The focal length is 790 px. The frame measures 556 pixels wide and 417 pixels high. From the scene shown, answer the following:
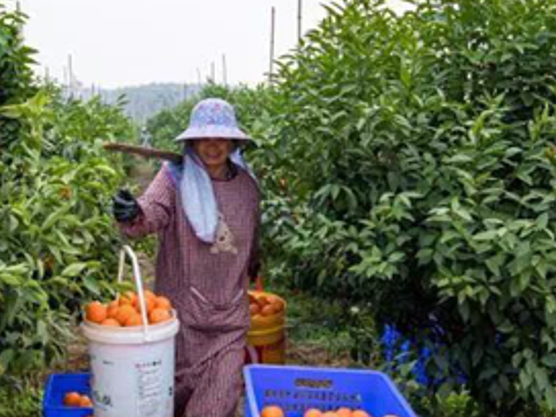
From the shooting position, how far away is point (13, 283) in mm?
2445

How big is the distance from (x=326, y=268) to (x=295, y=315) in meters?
3.37

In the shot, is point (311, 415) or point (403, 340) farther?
point (403, 340)

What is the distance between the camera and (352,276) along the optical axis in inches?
132

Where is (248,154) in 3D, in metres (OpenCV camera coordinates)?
(-0.15, -0.27, 4.06)

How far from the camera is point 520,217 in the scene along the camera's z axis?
9.75 ft

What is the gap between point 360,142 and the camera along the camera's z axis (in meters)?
3.18

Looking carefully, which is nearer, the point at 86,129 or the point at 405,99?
the point at 405,99

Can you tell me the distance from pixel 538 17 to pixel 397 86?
25.4 inches

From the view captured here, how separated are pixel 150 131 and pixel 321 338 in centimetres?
1898

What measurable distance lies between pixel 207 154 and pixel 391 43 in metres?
0.93

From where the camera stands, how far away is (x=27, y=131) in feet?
10.9

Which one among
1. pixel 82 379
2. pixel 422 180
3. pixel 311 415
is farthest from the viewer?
pixel 82 379

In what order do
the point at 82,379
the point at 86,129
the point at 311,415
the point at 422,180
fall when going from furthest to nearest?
the point at 86,129 > the point at 82,379 > the point at 422,180 > the point at 311,415

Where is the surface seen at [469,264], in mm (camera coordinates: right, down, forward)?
(709, 211, 2909)

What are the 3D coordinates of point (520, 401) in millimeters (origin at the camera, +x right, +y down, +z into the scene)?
(1147, 914, 3649)

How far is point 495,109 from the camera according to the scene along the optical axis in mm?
2994

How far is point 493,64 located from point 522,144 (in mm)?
452

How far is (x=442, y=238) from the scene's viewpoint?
2.77m

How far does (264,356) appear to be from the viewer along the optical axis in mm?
4526

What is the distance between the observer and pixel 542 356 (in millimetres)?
3055

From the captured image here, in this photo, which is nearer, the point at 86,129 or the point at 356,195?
the point at 356,195

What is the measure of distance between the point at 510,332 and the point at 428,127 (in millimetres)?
865
